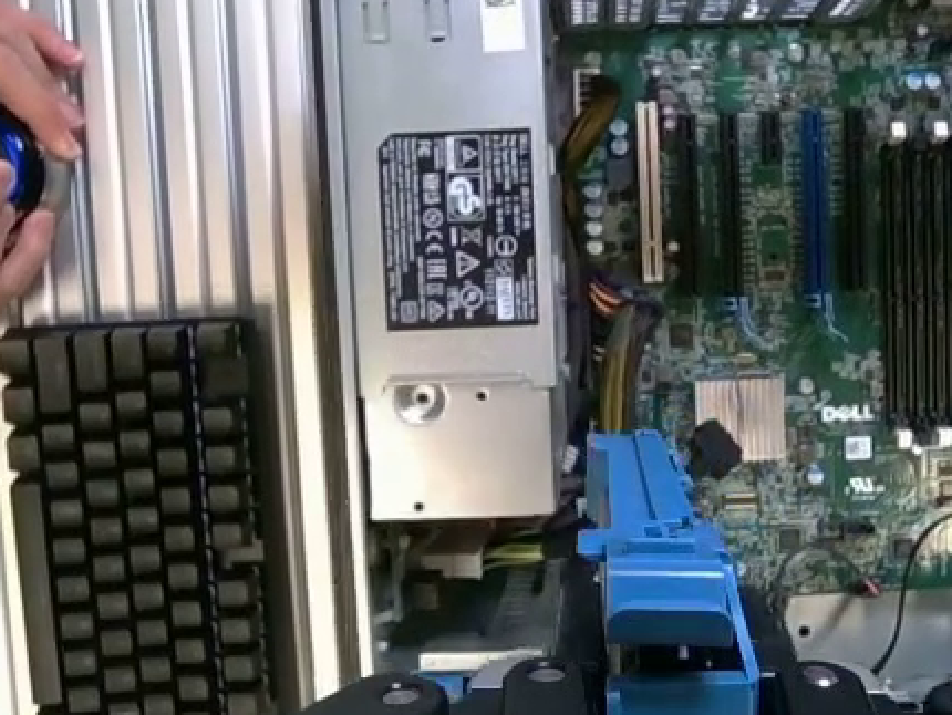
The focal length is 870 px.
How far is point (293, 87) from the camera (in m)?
0.45
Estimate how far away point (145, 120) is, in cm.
45.2
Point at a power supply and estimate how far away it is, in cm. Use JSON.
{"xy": [452, 204], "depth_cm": 28.8}
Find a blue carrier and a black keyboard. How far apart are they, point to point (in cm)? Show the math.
Blue carrier: pixel (652, 561), depth ~ 12.9 cm
Black keyboard: pixel (133, 536), depth ~ 44.0 cm
Offset across the image ~ 25.0 cm
Depth offset = 44.0 - 12.9 = 31.1 cm
Distance = sqrt(offset across the image**2 + depth offset**2) = sqrt(25.0**2 + 31.1**2) = 39.9 cm
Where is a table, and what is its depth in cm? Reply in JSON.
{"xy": [156, 118], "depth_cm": 45.4}
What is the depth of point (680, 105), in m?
0.43
